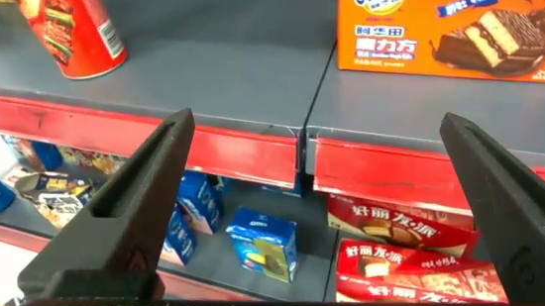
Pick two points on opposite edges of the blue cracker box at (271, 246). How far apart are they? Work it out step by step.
True span ≈ 11.5 cm
Edge pixels: (229, 234), (296, 253)
Span in pixels = √((296 - 229)² + (253 - 234)²) = 70 px
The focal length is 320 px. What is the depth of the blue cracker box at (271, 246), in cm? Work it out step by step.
Depth = focal length × true span / span in pixels = 320 × 11.5 / 70 = 52.6 cm
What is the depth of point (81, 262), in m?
0.06
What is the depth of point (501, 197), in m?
0.09
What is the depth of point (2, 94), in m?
0.33
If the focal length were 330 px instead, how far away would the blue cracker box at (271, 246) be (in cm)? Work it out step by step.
Depth = focal length × true span / span in pixels = 330 × 11.5 / 70 = 54.2 cm
